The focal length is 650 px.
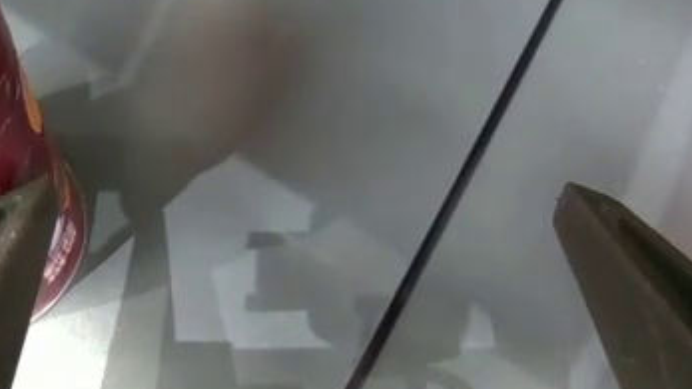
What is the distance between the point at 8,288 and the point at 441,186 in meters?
0.170

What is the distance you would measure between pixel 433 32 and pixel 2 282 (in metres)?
0.209

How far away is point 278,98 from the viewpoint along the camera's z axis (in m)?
0.236

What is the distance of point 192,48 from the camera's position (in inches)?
9.24

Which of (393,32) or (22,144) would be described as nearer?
(22,144)

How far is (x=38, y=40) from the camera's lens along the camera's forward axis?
0.719 feet

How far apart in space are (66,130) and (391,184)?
113 mm

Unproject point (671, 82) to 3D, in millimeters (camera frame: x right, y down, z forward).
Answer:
(132, -45, 287)

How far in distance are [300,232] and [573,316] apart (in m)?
0.098

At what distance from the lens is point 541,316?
229 millimetres

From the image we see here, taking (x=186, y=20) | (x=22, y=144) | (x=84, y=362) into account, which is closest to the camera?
(x=22, y=144)

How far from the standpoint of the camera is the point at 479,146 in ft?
0.822

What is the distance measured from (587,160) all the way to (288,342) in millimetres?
137

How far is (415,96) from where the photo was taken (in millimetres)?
252

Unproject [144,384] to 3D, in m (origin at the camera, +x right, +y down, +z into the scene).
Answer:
(-0.059, 0.056, 0.185)

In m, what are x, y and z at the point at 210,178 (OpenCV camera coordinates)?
(-0.046, -0.005, 0.217)

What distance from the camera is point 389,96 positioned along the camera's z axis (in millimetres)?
249

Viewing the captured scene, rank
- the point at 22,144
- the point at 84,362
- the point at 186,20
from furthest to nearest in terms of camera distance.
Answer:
the point at 186,20, the point at 84,362, the point at 22,144

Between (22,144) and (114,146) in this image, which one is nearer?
(22,144)

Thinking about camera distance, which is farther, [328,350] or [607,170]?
[607,170]

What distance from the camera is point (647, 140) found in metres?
0.272

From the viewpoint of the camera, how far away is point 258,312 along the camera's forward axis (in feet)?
0.667

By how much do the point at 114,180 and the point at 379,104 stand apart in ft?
0.328
